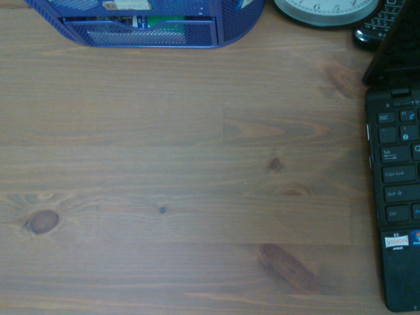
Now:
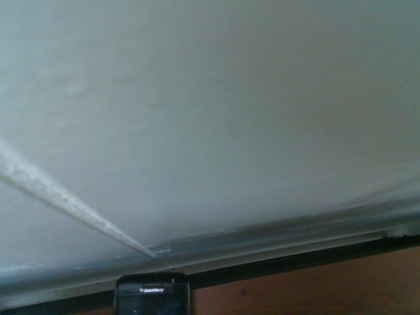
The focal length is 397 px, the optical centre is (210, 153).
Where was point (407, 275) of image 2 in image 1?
out of view
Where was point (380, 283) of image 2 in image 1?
out of view
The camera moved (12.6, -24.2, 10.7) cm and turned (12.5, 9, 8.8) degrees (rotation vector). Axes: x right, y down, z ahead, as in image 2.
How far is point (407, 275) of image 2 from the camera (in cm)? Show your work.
Match in image 1: out of view, so can't triangulate
Depth by eye ≈ 34.8 cm
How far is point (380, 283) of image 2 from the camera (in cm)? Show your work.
Match in image 1: out of view, so can't triangulate
Depth by eye ≈ 34.4 cm
